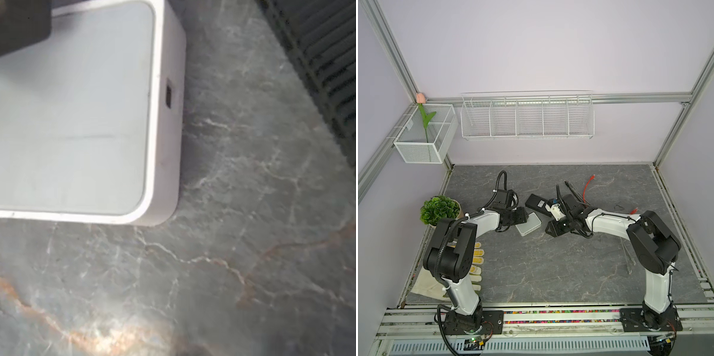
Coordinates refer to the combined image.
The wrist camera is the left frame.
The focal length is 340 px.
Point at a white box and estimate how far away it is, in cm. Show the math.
Location: (48, 124)
Edge pixels: (51, 221), (63, 6)
Size in the image = sqrt((63 - 51)**2 + (221 - 6)**2) = 215 px
Physical size ~ 7.0 cm
Distance from the camera = focal length * physical size / size in the image = 340 * 7.0 / 215 = 11.1 cm
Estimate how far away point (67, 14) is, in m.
0.117
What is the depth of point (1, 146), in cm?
12.4
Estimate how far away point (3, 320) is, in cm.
15.0
